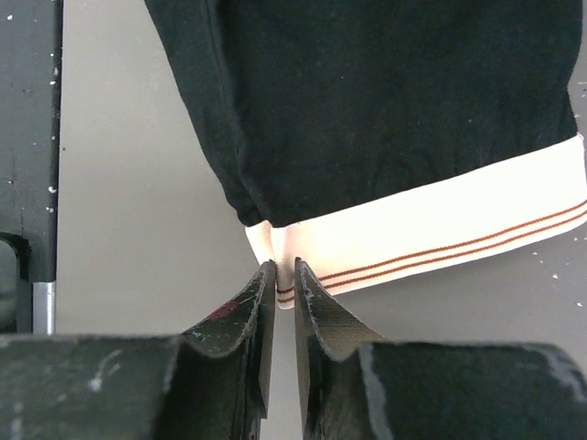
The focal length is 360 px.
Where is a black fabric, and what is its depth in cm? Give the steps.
Pixel: (328, 105)
Edge pixels: (190, 113), (572, 113)
Size in pixels = 572 − 190 = 382 px
True size ≈ 16.7 cm
Distance = focal length × true size ÷ size in pixels = 360 × 16.7 ÷ 382 = 15.7 cm
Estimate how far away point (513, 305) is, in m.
0.18
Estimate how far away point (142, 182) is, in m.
0.17
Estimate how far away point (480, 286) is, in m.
0.18
